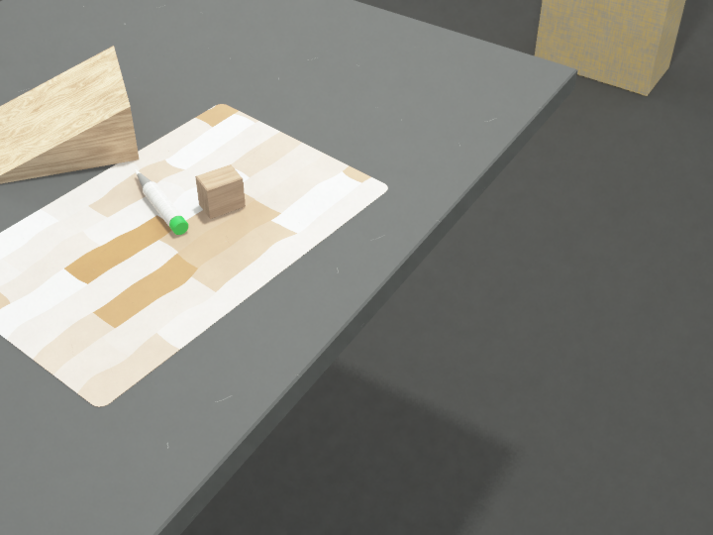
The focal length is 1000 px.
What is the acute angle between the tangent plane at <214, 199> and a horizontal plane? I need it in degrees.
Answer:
90
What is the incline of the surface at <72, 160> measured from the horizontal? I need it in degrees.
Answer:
90
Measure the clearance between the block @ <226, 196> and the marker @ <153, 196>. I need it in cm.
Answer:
2
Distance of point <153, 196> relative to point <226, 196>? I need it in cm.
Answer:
7
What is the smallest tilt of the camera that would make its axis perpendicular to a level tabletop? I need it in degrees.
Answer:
48
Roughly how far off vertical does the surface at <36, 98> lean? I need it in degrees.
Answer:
68
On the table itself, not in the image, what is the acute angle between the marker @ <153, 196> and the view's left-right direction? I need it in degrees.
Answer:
57
